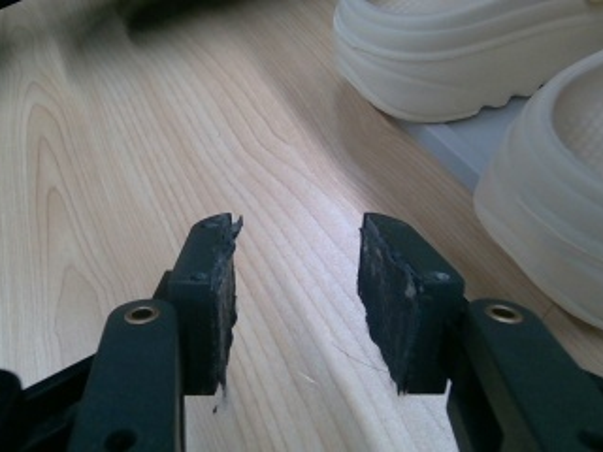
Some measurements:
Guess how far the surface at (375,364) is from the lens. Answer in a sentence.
The z-distance from the camera to the surface at (375,364) is 0.156 m.
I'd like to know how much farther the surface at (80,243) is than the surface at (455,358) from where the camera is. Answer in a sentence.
Relative to the camera, the surface at (80,243) is deeper than the surface at (455,358) by 0.123 m.
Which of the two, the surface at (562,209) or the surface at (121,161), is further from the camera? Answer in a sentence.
Comparing the surface at (121,161) and the surface at (562,209), the more distant object is the surface at (121,161).
